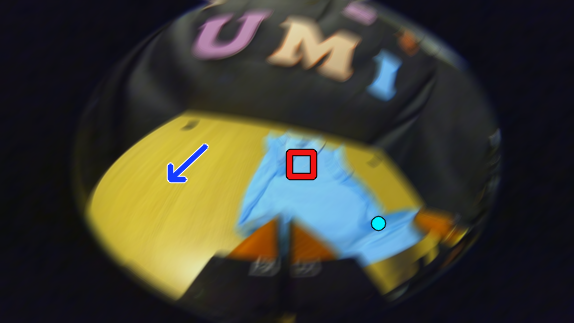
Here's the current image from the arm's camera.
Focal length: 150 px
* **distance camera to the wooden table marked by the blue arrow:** 9.8 in
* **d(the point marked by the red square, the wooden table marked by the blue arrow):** 13.9 in
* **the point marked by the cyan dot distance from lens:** 9.9 in
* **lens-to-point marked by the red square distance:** 16.2 in
